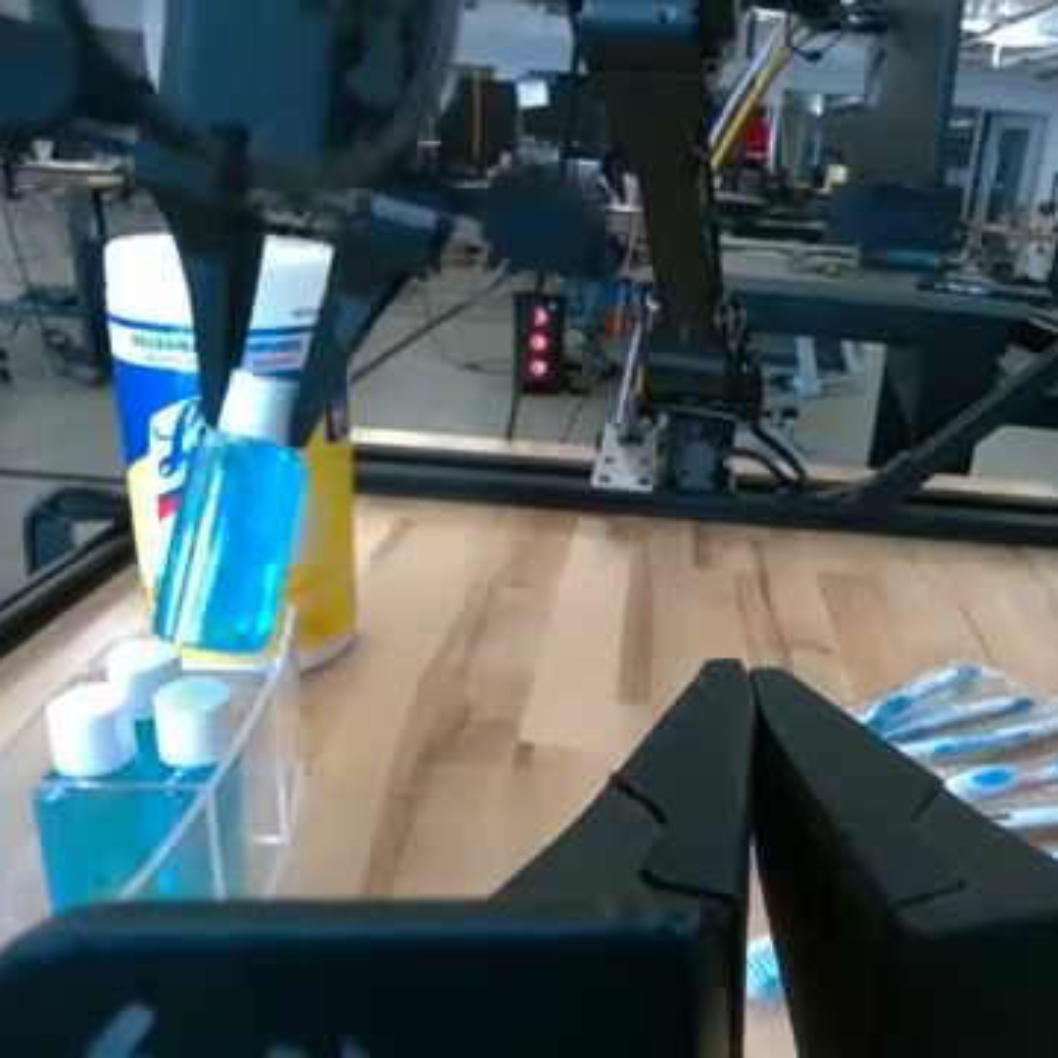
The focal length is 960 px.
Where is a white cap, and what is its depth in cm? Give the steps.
Pixel: (86, 721)
Edge pixels: (82, 684), (96, 777)
Size in pixels = sqrt((96 - 82)**2 + (777 - 684)**2) = 94 px
Real size ~ 2.9 cm
Depth = focal length * real size / size in pixels = 960 * 2.9 / 94 = 29.6 cm
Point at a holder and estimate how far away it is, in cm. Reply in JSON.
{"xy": [245, 818], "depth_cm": 32.7}
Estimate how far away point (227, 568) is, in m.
0.292
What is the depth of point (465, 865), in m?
0.377
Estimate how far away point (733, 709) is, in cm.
9.1
